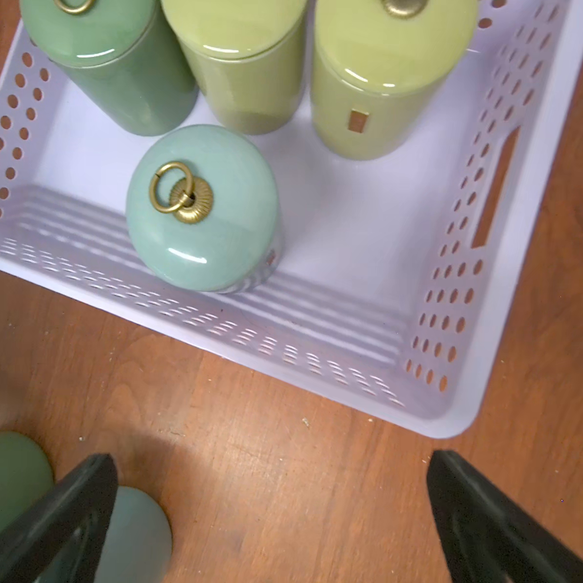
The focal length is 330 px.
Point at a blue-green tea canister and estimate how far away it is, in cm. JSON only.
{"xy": [206, 238], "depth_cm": 15.6}
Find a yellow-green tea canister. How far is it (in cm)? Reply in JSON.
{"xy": [242, 36], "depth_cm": 16.7}
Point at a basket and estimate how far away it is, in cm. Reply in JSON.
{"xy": [372, 322], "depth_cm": 23.9}
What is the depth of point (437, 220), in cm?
23.7
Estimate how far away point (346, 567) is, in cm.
23.3
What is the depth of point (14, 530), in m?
0.068
